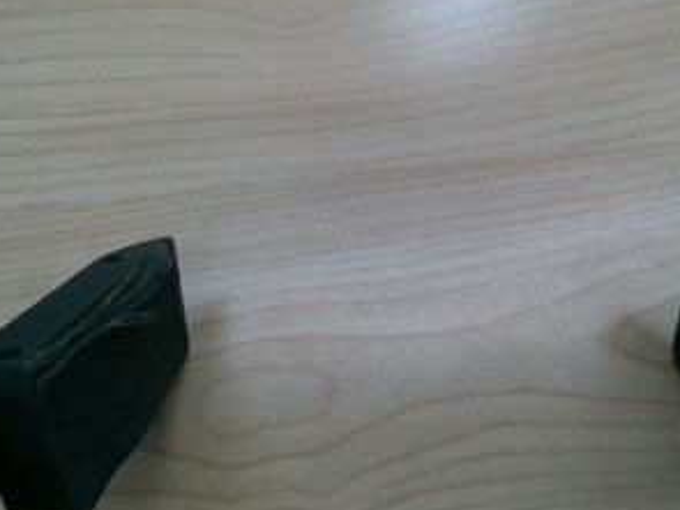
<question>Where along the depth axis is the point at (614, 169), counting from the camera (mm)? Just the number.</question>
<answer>108</answer>
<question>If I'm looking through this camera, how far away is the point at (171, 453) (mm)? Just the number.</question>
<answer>92</answer>
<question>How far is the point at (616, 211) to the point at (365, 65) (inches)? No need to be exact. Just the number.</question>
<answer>3</answer>
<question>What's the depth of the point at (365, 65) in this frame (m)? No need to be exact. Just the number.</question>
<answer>0.12</answer>
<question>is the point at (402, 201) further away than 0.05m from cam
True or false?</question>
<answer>True.</answer>
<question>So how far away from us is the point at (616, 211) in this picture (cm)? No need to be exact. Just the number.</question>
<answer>10</answer>
